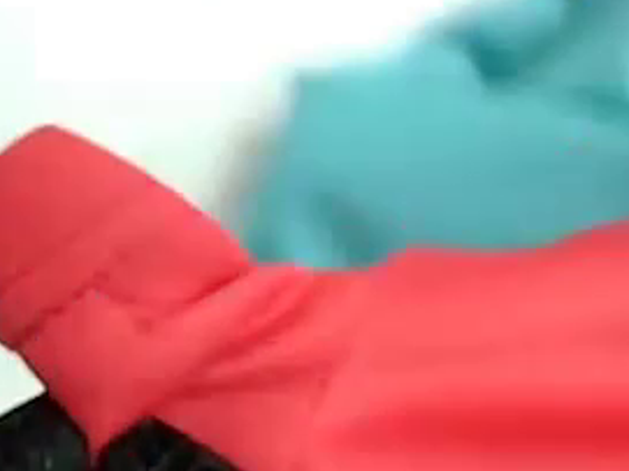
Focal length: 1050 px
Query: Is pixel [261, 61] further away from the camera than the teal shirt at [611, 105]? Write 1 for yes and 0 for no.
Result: 1
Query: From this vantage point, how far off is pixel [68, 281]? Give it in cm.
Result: 13.3 cm
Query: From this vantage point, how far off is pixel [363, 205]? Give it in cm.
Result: 28.6 cm
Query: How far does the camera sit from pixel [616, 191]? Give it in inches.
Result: 10.1 in
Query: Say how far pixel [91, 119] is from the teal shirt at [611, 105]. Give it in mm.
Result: 165 mm
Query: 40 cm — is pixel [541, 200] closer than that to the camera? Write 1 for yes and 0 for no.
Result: 1
